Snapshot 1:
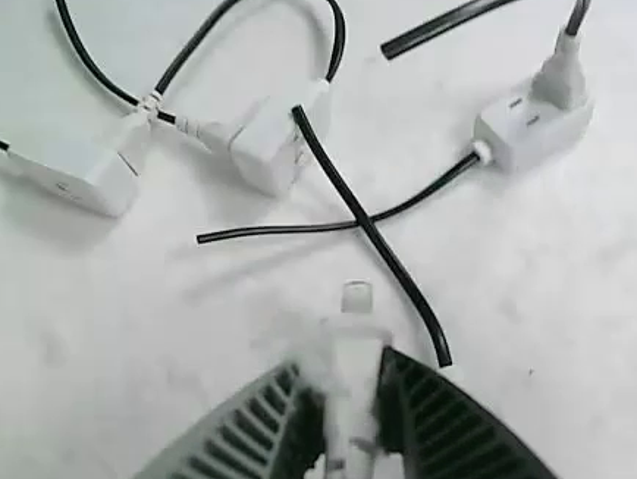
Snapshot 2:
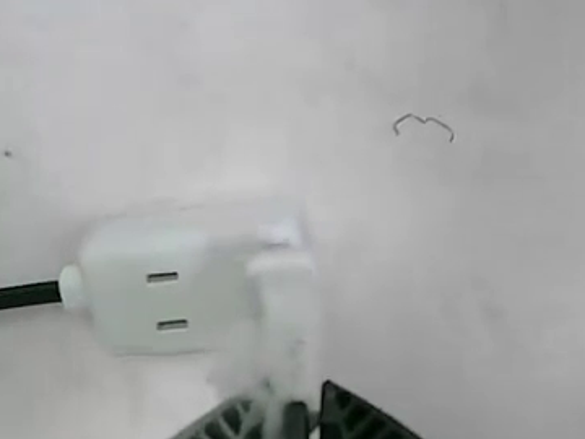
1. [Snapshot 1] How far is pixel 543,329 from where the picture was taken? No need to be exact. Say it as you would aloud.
twenty-four centimetres
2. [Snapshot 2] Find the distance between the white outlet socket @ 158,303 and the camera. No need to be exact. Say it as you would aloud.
seventeen centimetres
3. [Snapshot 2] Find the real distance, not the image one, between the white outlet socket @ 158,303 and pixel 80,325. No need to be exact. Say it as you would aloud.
three centimetres
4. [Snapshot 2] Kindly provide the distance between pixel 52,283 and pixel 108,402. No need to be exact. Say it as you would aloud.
four centimetres
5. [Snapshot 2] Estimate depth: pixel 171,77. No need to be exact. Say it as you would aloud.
fifteen centimetres
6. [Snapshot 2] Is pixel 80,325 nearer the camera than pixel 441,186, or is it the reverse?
pixel 441,186
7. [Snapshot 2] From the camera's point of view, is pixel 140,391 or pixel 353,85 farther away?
pixel 140,391
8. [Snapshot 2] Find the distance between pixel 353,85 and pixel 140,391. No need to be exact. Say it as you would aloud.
ten centimetres
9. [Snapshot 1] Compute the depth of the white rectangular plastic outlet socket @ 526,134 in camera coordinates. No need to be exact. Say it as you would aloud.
twenty-six centimetres
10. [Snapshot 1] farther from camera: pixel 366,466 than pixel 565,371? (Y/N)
N
